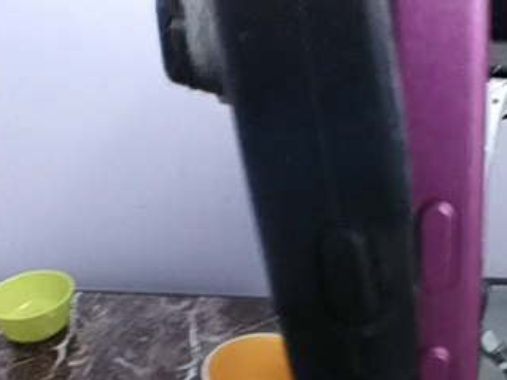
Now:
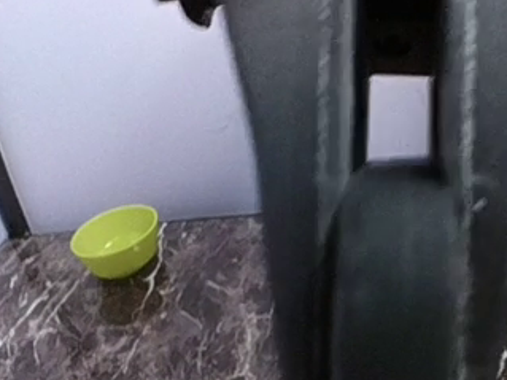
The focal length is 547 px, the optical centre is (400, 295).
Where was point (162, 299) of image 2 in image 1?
[71, 370]
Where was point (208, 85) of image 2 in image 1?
[136, 159]
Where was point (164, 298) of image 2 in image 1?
[73, 369]
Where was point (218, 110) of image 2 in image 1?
[142, 186]
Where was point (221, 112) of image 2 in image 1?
[145, 188]
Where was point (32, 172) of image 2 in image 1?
out of view
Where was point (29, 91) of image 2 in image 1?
out of view
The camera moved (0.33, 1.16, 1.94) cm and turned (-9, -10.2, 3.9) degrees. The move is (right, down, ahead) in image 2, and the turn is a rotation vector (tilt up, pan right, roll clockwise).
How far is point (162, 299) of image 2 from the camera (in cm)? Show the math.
Match in image 1: (71, 370)
Lens distortion: too large to triangulate
Estimated depth ≈ 55.7 cm
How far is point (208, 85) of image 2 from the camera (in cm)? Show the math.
Match in image 1: (136, 159)
Lens distortion: too large to triangulate
Estimated depth ≈ 64.9 cm
